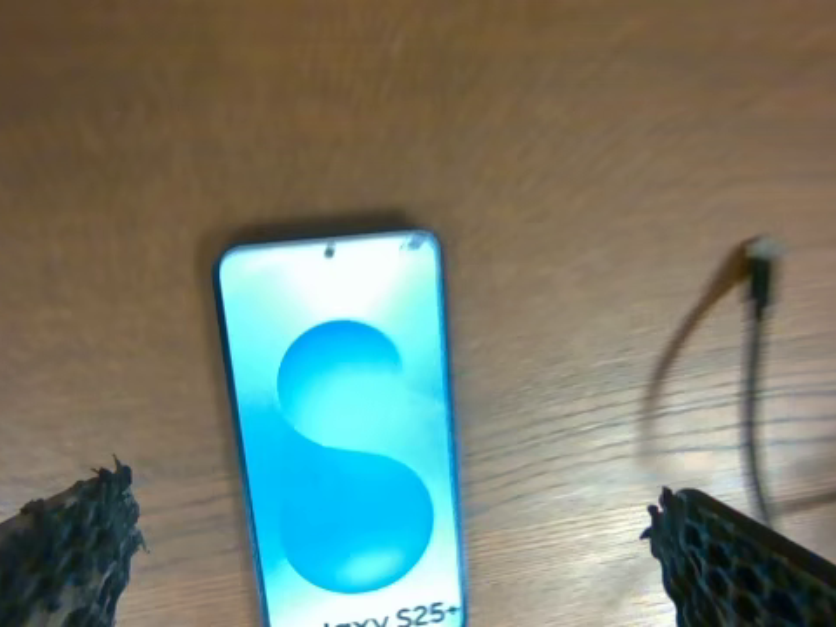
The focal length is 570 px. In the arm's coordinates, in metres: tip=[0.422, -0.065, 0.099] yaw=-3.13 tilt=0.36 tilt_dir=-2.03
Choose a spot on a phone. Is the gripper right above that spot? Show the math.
Phone: at (330, 302)
Spot straight below the gripper: (354, 374)
Gap right in the picture ~ -0.008 m
Gap up in the picture ~ 0.025 m
Picture right, in the arm's axes = (cos(yaw), sin(yaw)) = (cos(-3.13), sin(-3.13)) = (-1.000, -0.012)
Picture up, in the arm's axes = (-sin(yaw), cos(yaw)) = (0.012, -1.000)
Move = gap right * picture right + gap up * picture up = -0.008 * (-1.000, -0.012) + 0.025 * (0.012, -1.000) = (0.008, -0.025) m
Goal = tip + move = (0.422, -0.065) + (0.008, -0.025) = (0.430, -0.090) m
Distance to move = sqrt(0.008**2 + (-0.025)**2) = 0.026 m
Lined up (within 0.02 m)? 0.026 >= 0.02, so no
